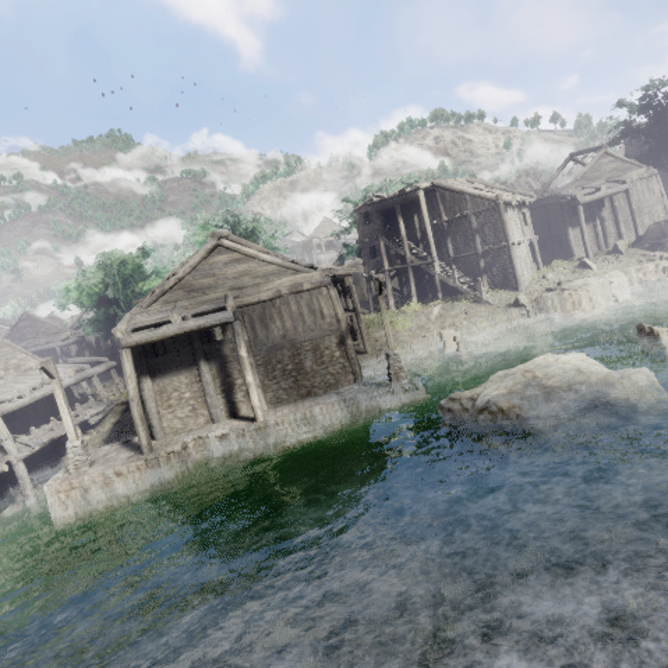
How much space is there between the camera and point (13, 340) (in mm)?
51162

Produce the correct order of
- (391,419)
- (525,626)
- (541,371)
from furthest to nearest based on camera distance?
(391,419) → (541,371) → (525,626)

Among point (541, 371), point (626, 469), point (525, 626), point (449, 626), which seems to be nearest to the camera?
point (525, 626)

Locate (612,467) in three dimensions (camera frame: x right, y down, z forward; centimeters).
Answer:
(693, 332, 1052)

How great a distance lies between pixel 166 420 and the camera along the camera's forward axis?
21.6 m

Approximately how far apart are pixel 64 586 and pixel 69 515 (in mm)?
5659

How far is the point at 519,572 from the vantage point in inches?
309

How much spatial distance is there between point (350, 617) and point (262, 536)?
196 inches

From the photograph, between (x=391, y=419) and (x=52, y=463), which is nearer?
(x=391, y=419)

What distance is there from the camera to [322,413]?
1977cm

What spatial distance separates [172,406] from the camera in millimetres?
21592

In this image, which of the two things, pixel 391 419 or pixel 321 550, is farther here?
pixel 391 419

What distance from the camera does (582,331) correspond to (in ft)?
73.9

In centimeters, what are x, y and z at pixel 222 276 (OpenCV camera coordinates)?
(-517, -271, 2157)

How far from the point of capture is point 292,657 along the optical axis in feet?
25.2

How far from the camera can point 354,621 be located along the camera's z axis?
810cm

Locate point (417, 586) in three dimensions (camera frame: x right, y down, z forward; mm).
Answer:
(1629, 4828, 8477)

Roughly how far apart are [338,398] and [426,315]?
13043mm

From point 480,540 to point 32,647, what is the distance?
34.2ft

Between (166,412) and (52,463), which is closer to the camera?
(166,412)

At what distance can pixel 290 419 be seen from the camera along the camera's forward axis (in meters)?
19.6

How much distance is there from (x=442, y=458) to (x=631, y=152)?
5700 centimetres

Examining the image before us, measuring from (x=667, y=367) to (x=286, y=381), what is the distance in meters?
16.1
